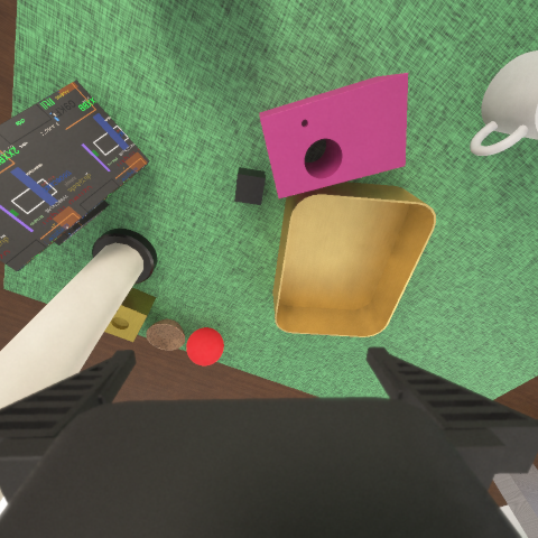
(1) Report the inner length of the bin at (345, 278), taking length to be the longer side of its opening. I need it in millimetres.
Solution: 218
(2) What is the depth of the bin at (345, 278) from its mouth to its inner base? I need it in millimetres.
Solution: 62
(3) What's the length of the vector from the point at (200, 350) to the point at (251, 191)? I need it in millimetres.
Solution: 279
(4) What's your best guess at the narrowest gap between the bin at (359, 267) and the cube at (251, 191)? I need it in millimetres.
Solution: 35
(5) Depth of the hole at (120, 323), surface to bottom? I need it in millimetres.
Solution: 7
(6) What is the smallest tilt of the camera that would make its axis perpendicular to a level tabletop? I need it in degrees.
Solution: 33
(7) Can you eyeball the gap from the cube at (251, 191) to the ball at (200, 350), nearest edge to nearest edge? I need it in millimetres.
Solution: 245
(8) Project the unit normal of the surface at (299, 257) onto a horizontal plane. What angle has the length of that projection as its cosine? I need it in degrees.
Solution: 90
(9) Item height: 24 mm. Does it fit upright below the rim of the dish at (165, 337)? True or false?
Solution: false
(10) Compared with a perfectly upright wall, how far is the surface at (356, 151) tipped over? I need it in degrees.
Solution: 90
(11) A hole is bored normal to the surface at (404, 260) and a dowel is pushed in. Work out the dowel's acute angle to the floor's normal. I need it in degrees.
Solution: 90
